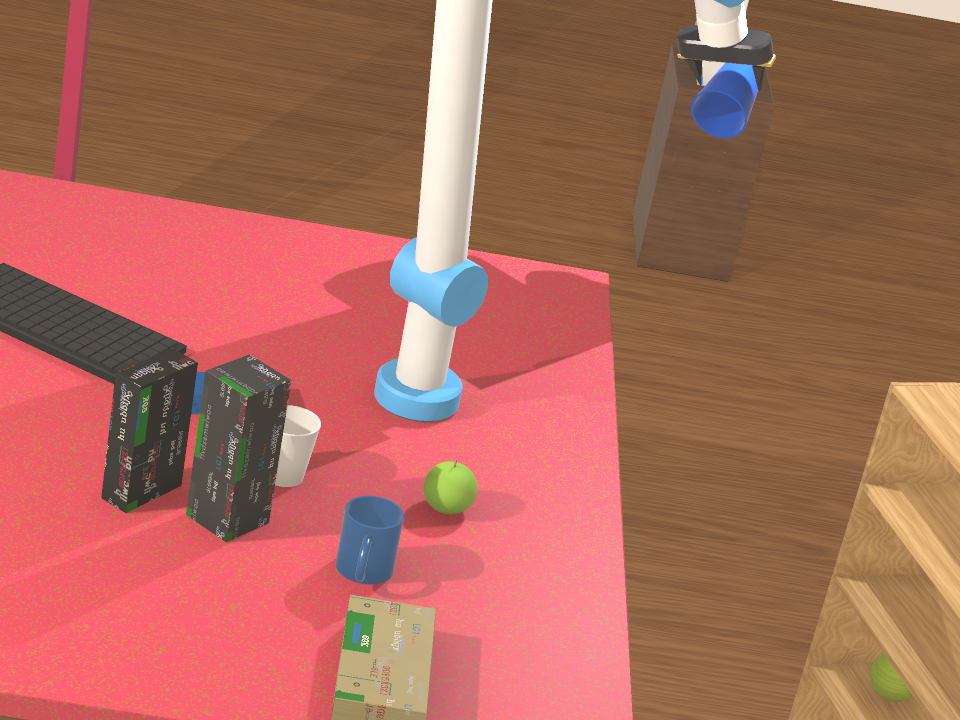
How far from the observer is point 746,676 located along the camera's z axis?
3.828 metres

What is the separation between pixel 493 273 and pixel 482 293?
1.457 ft

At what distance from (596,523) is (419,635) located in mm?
404

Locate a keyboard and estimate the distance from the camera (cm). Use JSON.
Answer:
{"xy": [74, 326], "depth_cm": 291.8}

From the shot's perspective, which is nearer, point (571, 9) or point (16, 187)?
point (16, 187)

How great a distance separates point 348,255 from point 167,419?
73.1 cm

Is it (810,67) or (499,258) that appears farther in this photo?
(810,67)

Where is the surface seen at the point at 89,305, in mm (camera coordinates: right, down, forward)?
(-508, -71, 2973)

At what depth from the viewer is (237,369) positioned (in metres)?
2.542

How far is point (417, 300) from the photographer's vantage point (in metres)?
2.837

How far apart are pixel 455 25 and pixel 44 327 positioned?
687 millimetres

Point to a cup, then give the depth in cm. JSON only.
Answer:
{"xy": [726, 101], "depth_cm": 318.3}

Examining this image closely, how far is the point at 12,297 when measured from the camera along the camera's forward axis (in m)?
2.955

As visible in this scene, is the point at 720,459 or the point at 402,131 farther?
the point at 402,131

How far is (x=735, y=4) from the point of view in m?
3.014

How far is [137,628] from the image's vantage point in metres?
2.420

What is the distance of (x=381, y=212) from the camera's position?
5142 mm

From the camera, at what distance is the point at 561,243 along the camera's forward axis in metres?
5.167

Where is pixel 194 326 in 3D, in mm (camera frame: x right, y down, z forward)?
(-376, -44, 3009)
